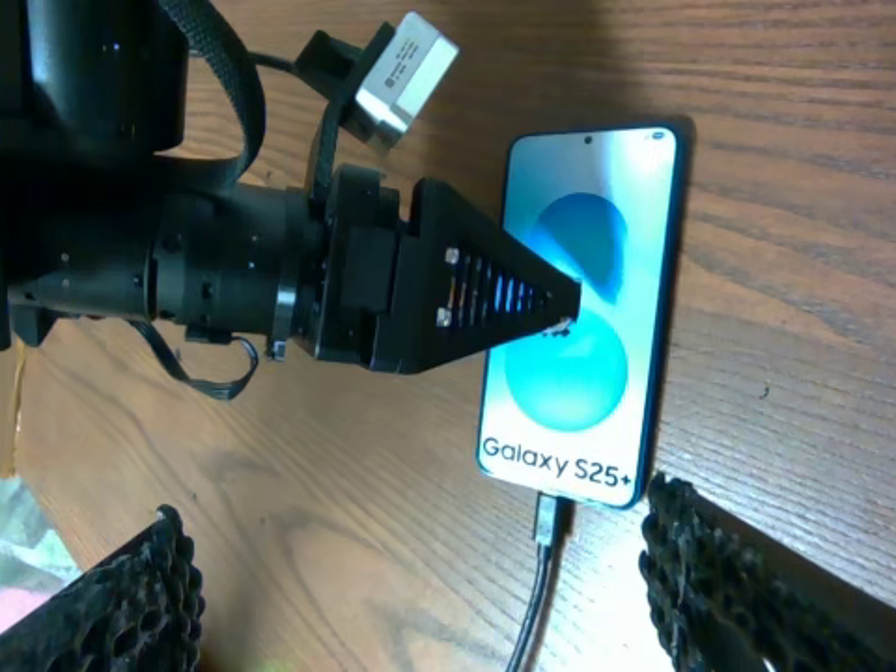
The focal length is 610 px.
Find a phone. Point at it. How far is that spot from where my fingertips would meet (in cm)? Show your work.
Where the fingertips would meet: at (398, 555), depth ≈ 9.5 cm
Phone: at (598, 180), depth ≈ 25.4 cm
Forward = object depth - fingertip depth = 25.4 - 9.5 = 15.9 cm
Right of the fingertips ≈ 8.4 cm
Down from the fingertips ≈ -9.9 cm
Total distance = √(forward² + right² + down²) = √(15.9² + 8.4² + (-9.9)²) = 20.5 cm
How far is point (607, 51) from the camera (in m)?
0.264
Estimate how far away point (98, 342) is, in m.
0.647
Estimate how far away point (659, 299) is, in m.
0.237
